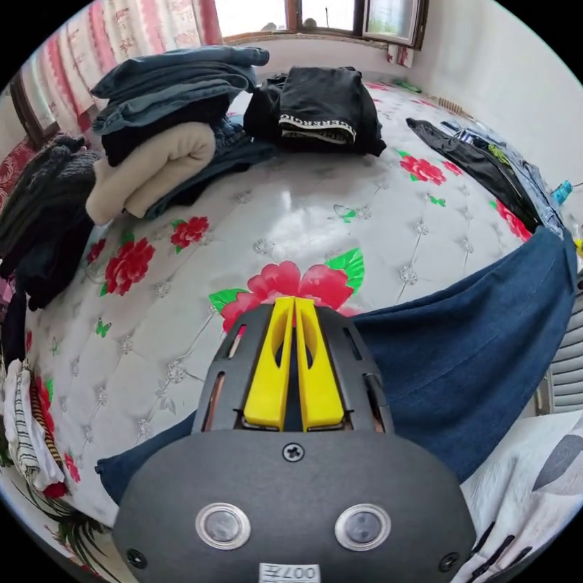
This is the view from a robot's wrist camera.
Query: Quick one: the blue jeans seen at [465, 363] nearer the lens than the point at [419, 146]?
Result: yep
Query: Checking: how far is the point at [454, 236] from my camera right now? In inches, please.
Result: 12.5 in
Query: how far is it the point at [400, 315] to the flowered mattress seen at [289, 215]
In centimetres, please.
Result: 25.2 cm
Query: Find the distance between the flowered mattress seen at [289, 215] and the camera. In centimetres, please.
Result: 34.8 cm
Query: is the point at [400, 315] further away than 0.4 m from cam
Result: nope
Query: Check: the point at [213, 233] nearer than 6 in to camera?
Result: nope
